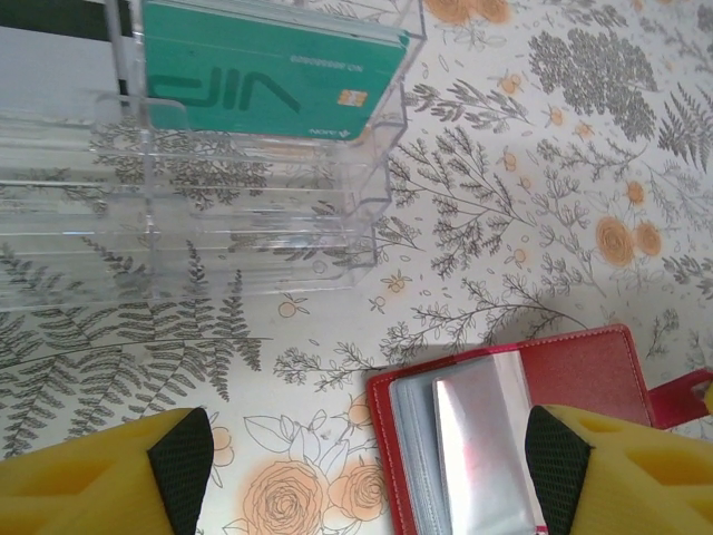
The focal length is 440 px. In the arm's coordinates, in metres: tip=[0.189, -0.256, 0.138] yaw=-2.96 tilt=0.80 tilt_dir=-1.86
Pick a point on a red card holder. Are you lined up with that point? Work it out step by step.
Red card holder: at (587, 370)
Where the gripper would land if lowered vertically: (256, 401)
Error right in the image ≈ 0.184 m
Error up in the image ≈ 0.012 m
Image right, in the arm's axes = (cos(yaw), sin(yaw)) = (cos(-2.96), sin(-2.96)) = (-0.984, -0.181)
Image up, in the arm's axes = (-sin(yaw), cos(yaw)) = (0.181, -0.984)
Move = error right * image right + error up * image up = 0.184 * (-0.984, -0.181) + 0.012 * (0.181, -0.984) = (-0.179, -0.045) m
Target = tip + move = (0.189, -0.256) + (-0.179, -0.045) = (0.010, -0.301) m
Length of the move = sqrt((-0.179)^2 + (-0.045)^2) = 0.185 m
Lined up (within 0.02 m)? 0.185 >= 0.02, so no
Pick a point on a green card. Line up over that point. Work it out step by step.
Green card: at (246, 75)
Where the gripper would land if lowered vertically: (256, 401)
Error right in the image ≈ -0.024 m
Error up in the image ≈ 0.114 m
Image right, in the arm's axes = (cos(yaw), sin(yaw)) = (cos(-2.96), sin(-2.96)) = (-0.984, -0.181)
Image up, in the arm's axes = (-sin(yaw), cos(yaw)) = (0.181, -0.984)
Move = error right * image right + error up * image up = -0.024 * (-0.984, -0.181) + 0.114 * (0.181, -0.984) = (0.044, -0.108) m
Target = tip + move = (0.189, -0.256) + (0.044, -0.108) = (0.233, -0.364) m
Length of the move = sqrt(0.044^2 + (-0.108)^2) = 0.117 m
Lined up already (within 0.02 m)? 0.117 >= 0.02, so no
